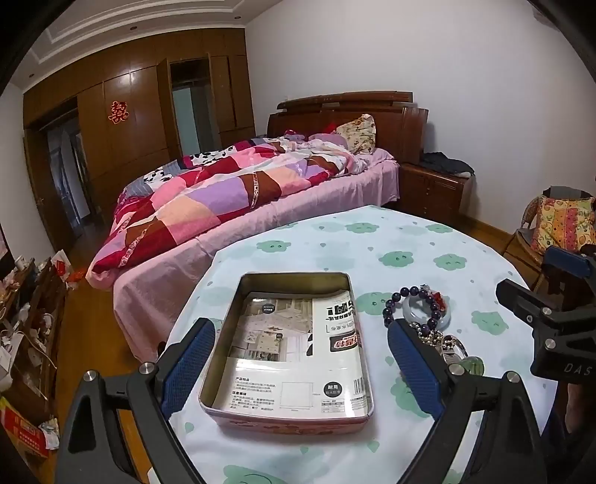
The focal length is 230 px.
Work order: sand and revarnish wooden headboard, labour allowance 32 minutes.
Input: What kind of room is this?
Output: A bedroom.
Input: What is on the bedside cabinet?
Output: It is a crumpled piece of dark cloth.
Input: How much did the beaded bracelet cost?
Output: I can't tell the bracelet's price from the photo.
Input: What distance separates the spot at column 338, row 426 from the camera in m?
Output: 0.15m
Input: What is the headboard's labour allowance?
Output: 32 minutes.
